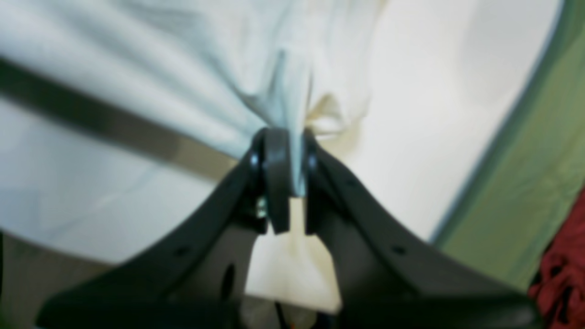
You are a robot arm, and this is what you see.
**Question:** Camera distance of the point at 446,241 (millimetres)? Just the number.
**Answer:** 240

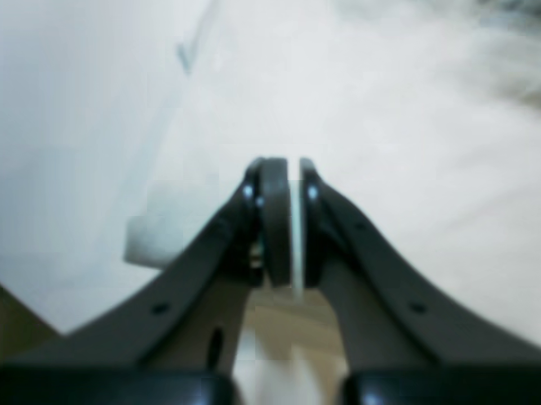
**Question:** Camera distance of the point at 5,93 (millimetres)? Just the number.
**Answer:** 192

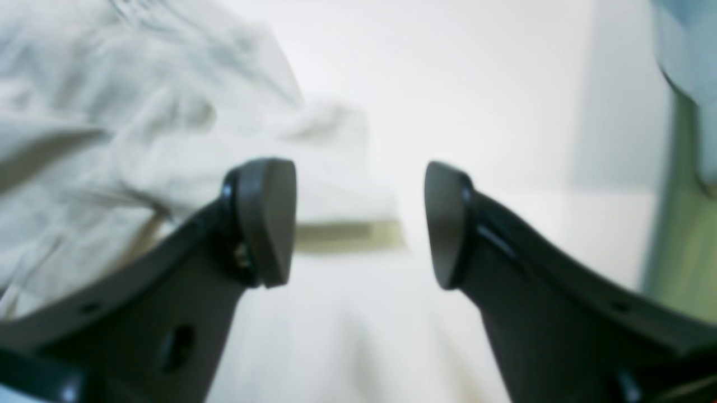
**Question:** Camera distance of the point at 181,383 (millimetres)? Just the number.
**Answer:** 65

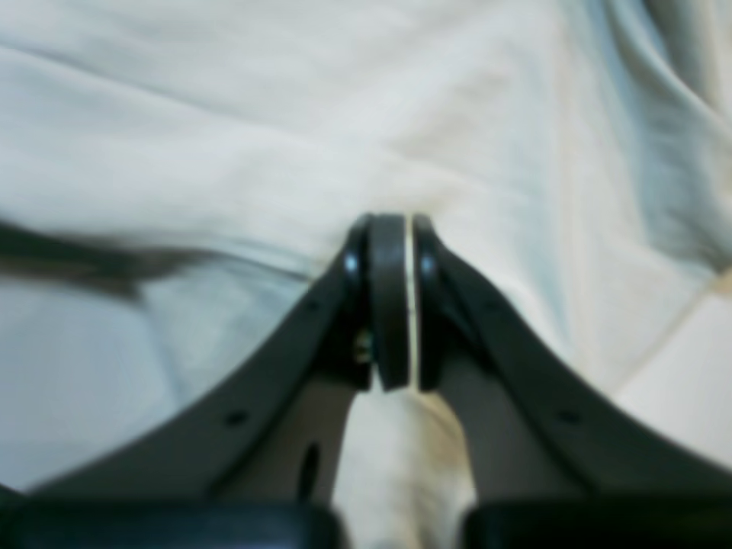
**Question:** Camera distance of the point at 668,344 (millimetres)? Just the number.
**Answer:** 176

